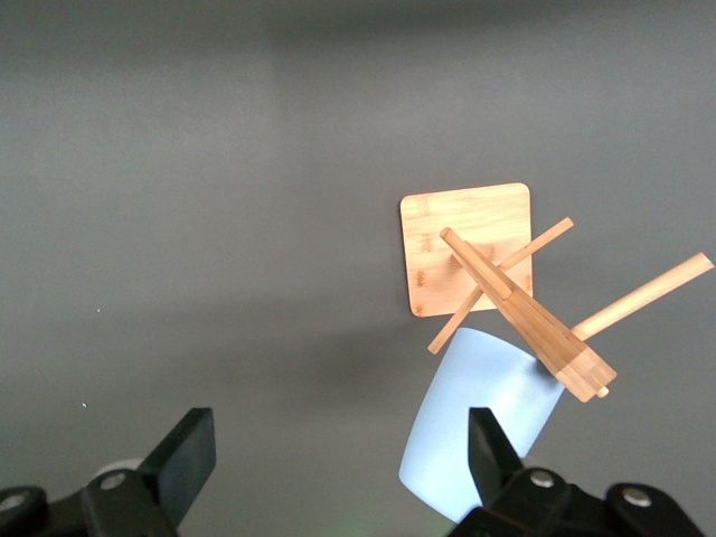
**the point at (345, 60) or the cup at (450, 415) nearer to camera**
The cup at (450, 415) is nearer the lens.

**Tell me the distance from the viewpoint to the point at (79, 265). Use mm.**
Around 581 mm.

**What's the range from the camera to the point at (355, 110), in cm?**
53 cm from the camera.

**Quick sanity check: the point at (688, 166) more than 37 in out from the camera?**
No

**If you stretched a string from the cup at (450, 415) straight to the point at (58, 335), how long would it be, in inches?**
About 23 in apart.

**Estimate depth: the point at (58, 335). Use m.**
Estimated at 0.60 m.

